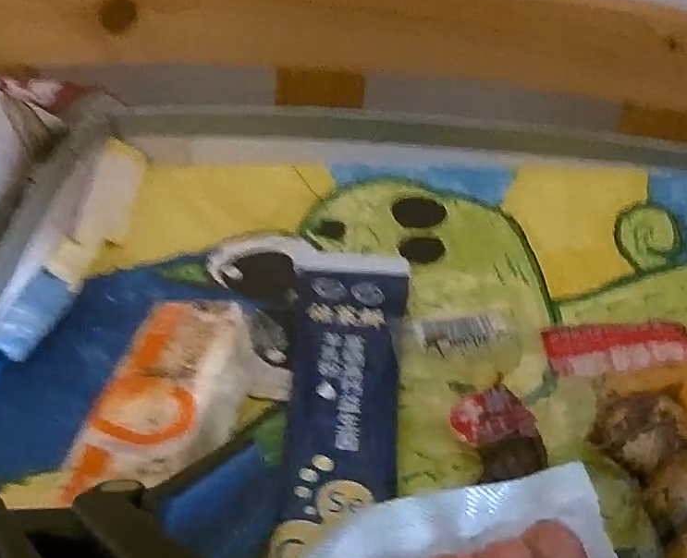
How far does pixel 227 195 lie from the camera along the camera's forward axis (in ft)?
1.040

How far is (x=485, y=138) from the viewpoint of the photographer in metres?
0.322

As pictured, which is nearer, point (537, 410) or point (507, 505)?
point (507, 505)

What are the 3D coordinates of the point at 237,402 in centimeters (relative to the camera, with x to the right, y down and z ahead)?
(-3.6, 4.0, 22.1)

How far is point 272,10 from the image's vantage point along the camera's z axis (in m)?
0.317

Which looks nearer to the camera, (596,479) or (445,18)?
(596,479)

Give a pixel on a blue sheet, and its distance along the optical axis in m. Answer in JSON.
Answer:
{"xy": [9, 376], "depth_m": 0.228}

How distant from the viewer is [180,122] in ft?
1.070

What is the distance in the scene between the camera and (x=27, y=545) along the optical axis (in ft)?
0.255

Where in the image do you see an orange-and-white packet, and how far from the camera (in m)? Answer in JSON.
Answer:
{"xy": [157, 404], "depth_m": 0.189}

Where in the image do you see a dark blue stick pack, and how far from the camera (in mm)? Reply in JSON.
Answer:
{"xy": [342, 376], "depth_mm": 234}

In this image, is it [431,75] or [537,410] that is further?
[431,75]

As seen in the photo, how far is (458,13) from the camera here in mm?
315

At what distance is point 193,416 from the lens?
0.188m

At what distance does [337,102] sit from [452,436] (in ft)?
0.617

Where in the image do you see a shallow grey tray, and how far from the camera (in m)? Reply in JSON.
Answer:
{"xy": [443, 130], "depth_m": 0.323}

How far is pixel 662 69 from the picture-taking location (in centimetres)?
32.1

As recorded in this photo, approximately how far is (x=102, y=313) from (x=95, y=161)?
0.287 feet

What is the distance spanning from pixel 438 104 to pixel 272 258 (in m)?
0.121

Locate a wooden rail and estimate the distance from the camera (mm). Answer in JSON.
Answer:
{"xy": [388, 6], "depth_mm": 314}

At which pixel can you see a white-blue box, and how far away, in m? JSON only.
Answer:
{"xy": [55, 265], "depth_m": 0.269}

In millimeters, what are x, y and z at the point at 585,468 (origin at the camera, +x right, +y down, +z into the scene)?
(72, 58, 192)

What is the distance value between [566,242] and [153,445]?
0.669 feet
